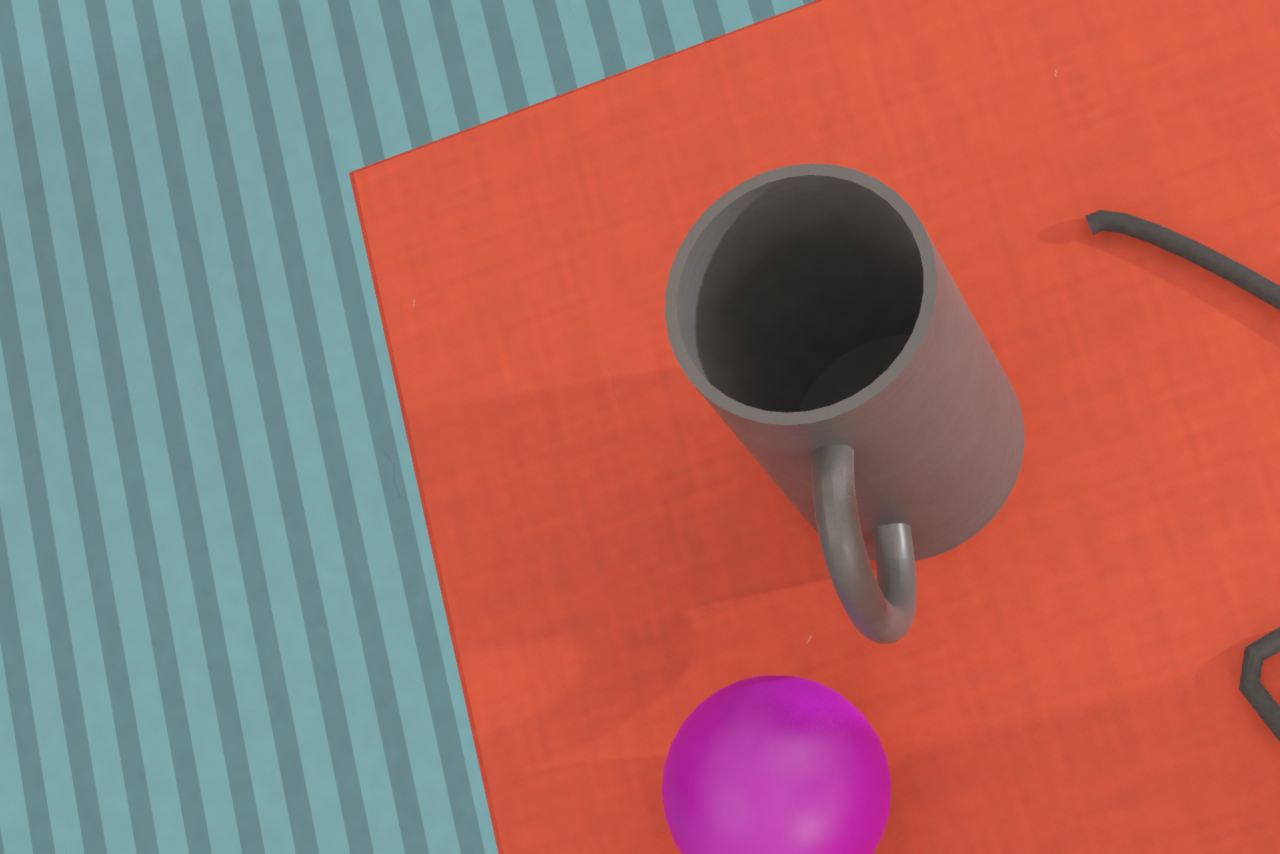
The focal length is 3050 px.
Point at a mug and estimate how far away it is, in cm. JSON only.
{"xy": [818, 333], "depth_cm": 79.8}
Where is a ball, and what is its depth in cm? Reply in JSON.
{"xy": [776, 773], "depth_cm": 72.9}
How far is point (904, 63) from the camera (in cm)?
84.4
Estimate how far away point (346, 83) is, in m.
1.65
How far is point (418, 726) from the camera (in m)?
1.51
